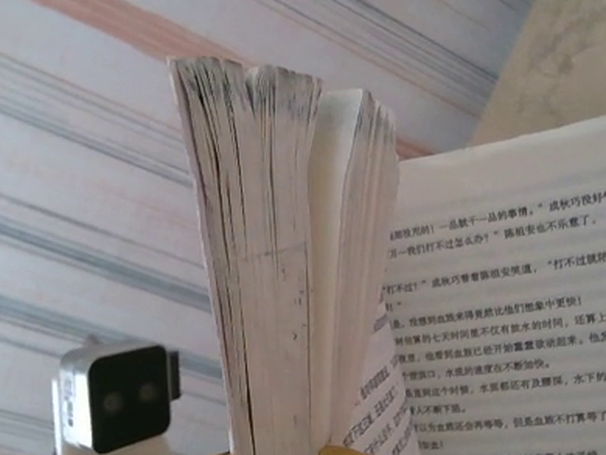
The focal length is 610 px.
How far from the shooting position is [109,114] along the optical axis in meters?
0.561

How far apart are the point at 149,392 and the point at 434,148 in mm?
448

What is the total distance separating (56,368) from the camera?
59.6cm

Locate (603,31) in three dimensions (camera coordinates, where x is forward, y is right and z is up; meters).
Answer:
(0.500, 0.241, 0.156)

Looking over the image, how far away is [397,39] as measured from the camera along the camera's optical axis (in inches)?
23.07

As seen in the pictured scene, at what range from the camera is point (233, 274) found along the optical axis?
0.075 meters

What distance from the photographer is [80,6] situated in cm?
53.5

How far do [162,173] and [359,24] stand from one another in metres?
0.229

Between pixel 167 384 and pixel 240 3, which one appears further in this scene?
pixel 240 3

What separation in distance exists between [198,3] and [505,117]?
298 mm

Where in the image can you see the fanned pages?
(282,250)

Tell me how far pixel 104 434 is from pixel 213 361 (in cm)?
39.1

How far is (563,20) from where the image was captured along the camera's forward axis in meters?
0.550

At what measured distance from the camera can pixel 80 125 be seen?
556mm

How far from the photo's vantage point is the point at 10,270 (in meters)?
0.568

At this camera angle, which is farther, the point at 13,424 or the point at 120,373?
the point at 13,424

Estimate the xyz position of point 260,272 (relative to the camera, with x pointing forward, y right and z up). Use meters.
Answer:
(0.076, -0.005, -0.006)
